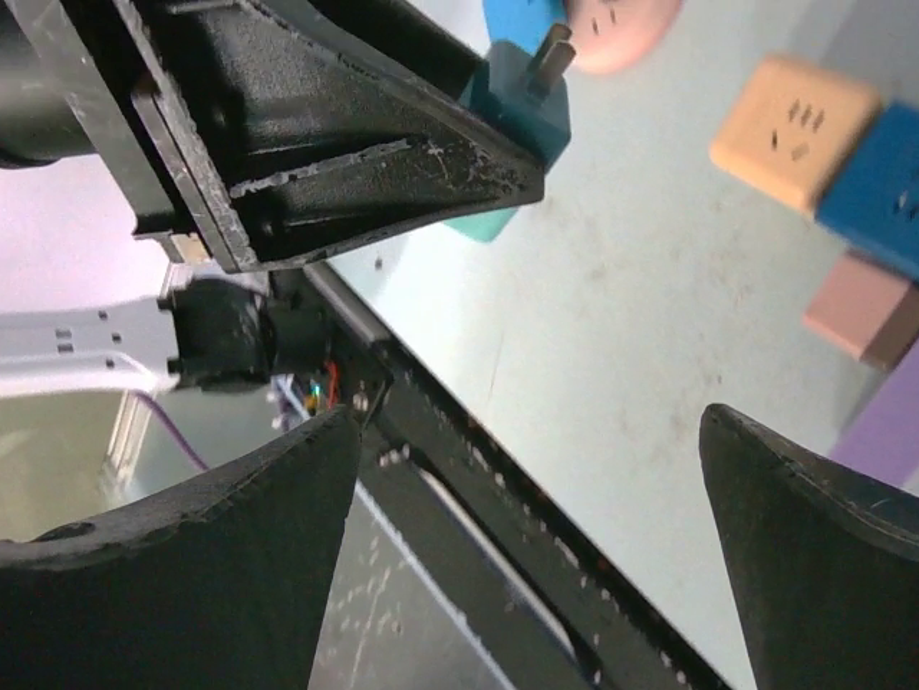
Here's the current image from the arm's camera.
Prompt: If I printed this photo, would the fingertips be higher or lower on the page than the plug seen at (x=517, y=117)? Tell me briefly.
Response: In the photo, the fingertips appear lower than the plug seen at (x=517, y=117).

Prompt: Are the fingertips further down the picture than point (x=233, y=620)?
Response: No.

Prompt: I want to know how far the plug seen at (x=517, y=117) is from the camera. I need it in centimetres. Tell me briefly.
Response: Close to 15.9cm.

